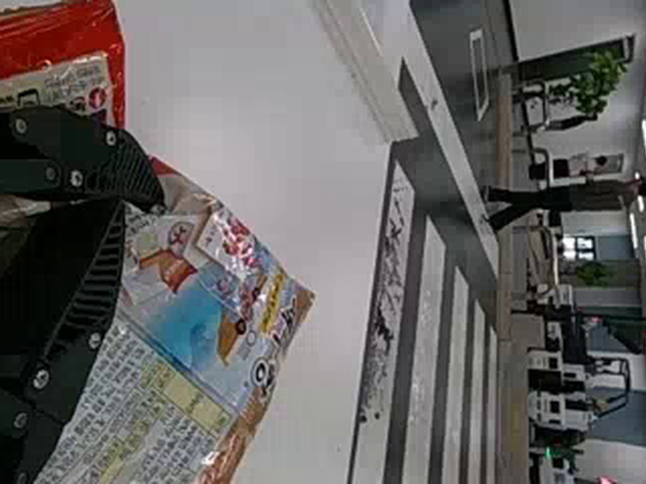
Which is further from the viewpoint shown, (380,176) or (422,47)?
(422,47)

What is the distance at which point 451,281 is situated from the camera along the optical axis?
13.262 ft

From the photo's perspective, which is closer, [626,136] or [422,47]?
[422,47]

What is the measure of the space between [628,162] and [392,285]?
33.670 ft

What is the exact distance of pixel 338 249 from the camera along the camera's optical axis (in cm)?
50.7

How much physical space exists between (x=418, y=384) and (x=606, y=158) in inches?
379.69

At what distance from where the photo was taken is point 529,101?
8.606 metres

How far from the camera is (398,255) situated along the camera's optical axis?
9.439ft

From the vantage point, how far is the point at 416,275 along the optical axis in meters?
3.160

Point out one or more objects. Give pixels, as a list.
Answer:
- bag [198,301]

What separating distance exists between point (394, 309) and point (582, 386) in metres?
7.549

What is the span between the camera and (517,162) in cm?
799.9

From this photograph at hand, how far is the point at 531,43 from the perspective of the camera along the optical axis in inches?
335.83

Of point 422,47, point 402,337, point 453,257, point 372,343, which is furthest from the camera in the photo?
point 453,257

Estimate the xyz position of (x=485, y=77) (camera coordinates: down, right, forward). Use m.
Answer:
(-2.352, 2.308, 6.342)

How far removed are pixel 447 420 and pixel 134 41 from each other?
3897 millimetres

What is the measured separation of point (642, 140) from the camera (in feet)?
32.593

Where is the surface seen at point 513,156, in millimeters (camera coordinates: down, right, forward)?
(-1487, 3286, 7724)
